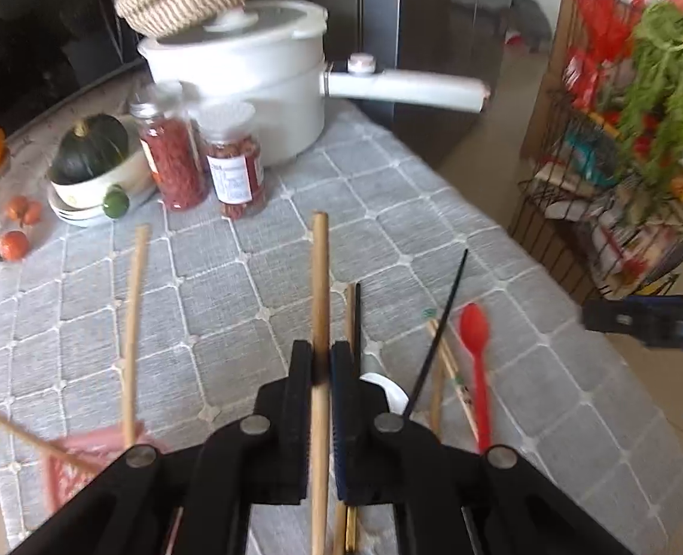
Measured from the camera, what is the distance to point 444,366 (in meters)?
0.288

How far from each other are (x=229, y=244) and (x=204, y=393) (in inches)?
6.32

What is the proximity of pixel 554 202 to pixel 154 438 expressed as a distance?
0.623m

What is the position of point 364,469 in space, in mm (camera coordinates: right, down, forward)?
(5, 40, 70)

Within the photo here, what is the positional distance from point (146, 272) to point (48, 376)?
0.154m

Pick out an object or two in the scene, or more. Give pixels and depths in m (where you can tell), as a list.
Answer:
- grey checked tablecloth (229, 303): 0.326 m
- wooden chopstick (319, 273)
- white spoon (390, 387)
- long black chopstick (441, 327): 0.300 m
- white pot (247, 82): 0.331 m
- green squash (91, 165): 0.339 m

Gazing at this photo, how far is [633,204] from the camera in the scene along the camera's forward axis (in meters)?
0.354

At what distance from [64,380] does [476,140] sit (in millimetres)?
1161

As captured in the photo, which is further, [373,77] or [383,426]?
[373,77]

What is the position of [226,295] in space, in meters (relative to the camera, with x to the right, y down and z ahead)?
(-0.107, 0.017, 0.332)

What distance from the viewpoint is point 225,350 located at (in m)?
0.297

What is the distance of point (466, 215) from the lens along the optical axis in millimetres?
394

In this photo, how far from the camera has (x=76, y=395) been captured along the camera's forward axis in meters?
0.257

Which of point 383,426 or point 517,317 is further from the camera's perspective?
point 517,317

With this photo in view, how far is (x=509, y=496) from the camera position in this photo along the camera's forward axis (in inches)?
2.12

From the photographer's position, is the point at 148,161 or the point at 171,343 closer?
the point at 171,343

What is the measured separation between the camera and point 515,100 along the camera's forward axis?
128.2 centimetres

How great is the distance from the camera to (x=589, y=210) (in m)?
0.442
